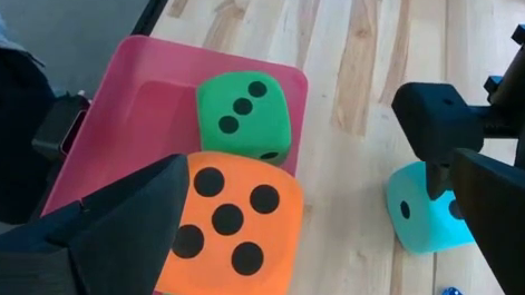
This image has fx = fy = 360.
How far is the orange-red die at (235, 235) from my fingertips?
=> 0.105 m.
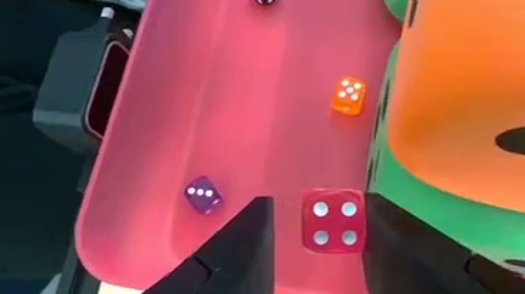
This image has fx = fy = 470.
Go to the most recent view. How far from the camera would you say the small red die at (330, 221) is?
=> 0.105 m.
